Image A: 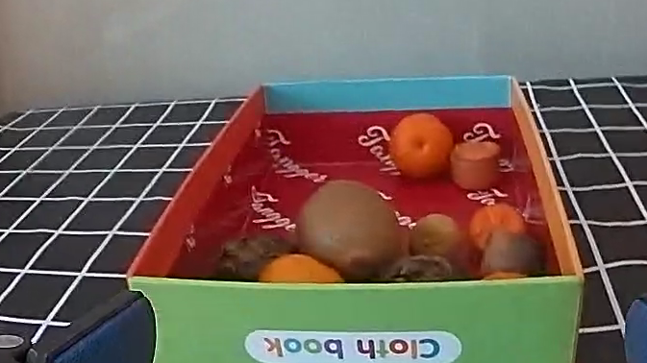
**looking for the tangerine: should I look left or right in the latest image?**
right

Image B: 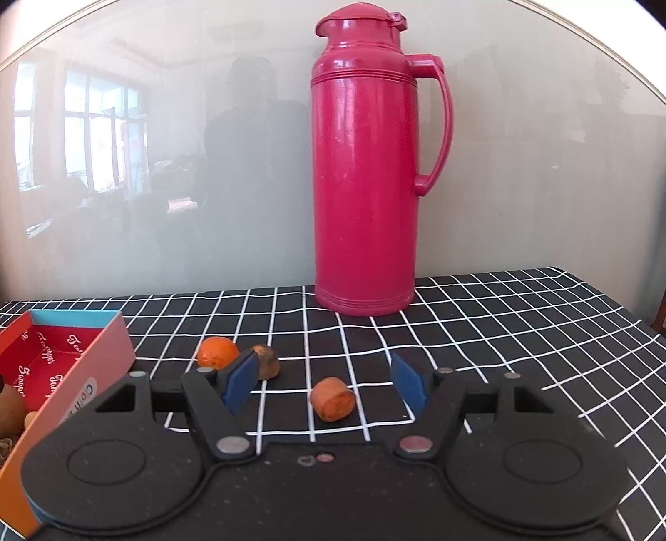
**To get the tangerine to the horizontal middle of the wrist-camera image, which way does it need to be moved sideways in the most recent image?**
right

